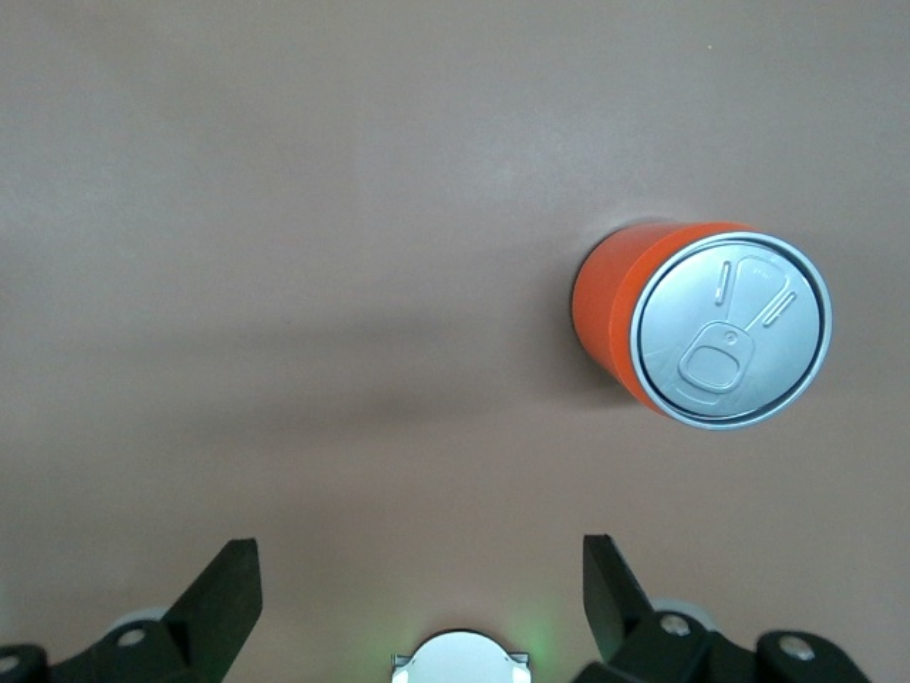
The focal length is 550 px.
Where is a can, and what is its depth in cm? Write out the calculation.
Pixel: (705, 316)
Opposite edges: (701, 224), (701, 427)
Size in the image = 427 − 224 = 203 px
Real size ≈ 17.2 cm
Depth = focal length × real size / size in the image = 550 × 17.2 / 203 = 46.6 cm
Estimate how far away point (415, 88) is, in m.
0.601
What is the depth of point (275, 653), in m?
0.764
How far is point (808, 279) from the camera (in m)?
0.442
